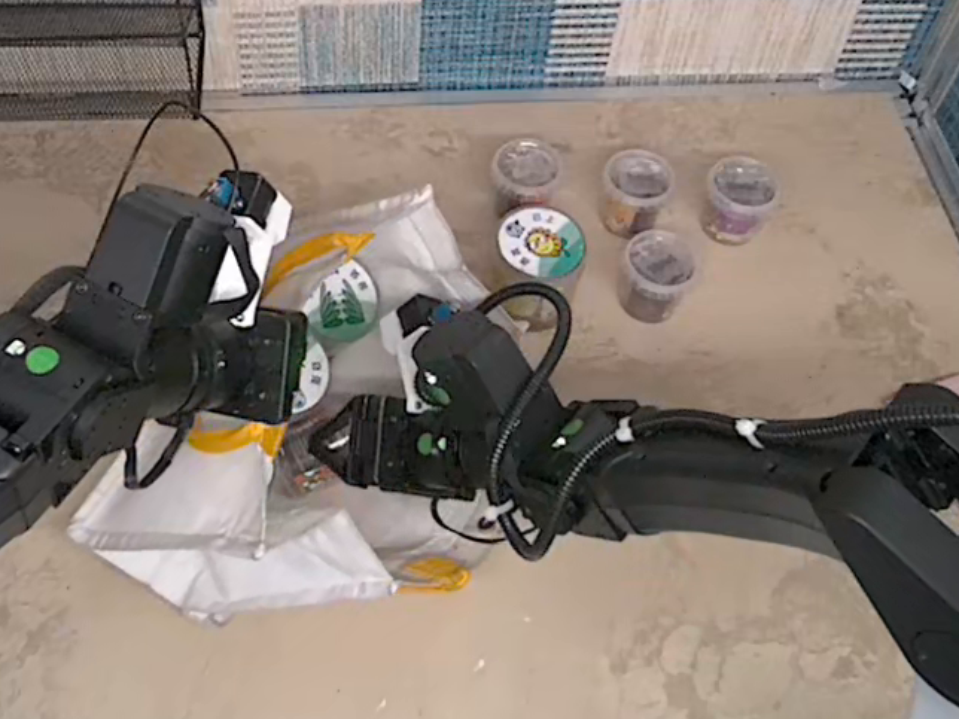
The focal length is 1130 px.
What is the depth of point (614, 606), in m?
0.879
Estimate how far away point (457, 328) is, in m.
0.757
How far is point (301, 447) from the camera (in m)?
0.895
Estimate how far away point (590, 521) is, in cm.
68.8
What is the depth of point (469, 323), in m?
0.754
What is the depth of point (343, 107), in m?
1.251
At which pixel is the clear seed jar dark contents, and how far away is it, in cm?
(740, 189), 107.6 cm
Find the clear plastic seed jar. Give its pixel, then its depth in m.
(530, 165), 1.101 m
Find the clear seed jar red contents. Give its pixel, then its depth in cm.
(638, 176), 108.6 cm
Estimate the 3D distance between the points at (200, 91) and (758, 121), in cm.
59.6
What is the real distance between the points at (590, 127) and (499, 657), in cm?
57.9
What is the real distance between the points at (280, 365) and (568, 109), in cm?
66.9
